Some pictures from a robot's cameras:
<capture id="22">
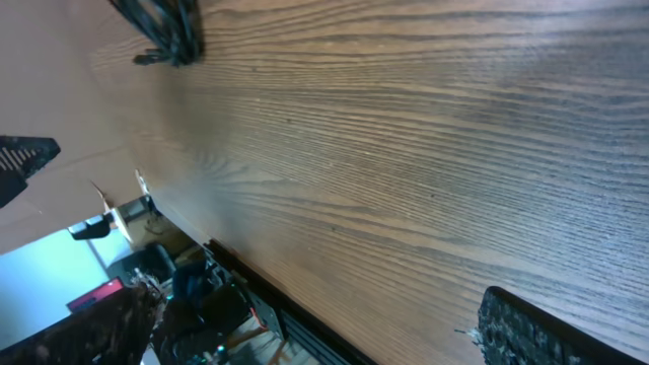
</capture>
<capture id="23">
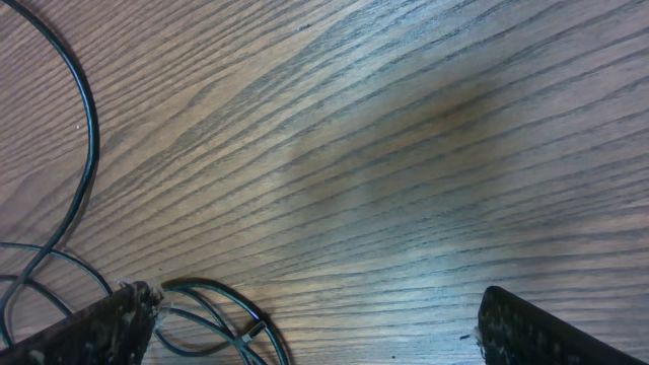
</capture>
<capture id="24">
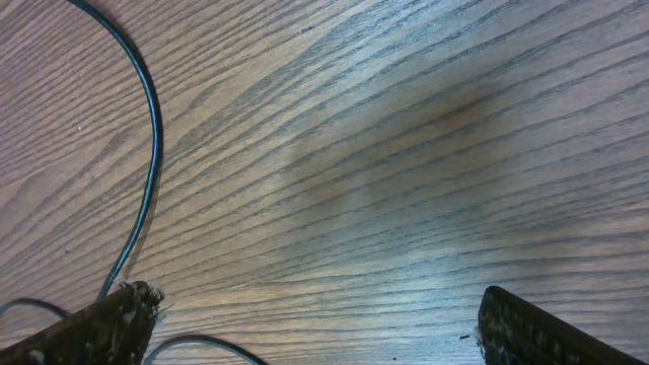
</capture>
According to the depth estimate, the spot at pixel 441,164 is 156 millimeters from the camera.
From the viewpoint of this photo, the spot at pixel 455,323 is 176 millimeters away.
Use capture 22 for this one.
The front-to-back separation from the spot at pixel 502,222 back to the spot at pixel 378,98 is 27 millimeters.
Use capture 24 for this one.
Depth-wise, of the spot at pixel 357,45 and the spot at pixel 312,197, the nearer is the spot at pixel 357,45.
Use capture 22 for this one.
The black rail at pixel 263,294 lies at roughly 478 millimeters from the camera.
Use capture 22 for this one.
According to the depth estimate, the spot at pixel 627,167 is 127 millimeters from the camera.
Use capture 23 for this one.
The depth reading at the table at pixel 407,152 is 158 millimeters.
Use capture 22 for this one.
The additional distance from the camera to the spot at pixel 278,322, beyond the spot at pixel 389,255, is 212 millimeters.
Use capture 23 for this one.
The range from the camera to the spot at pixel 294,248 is 192 millimeters.
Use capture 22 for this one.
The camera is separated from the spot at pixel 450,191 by 192 millimeters.
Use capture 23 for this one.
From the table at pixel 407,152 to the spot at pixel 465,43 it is 53 millimeters.
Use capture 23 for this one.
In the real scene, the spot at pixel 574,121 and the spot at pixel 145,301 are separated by 170 millimeters, point to point.
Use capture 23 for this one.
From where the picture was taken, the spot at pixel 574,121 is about 135 millimeters away.
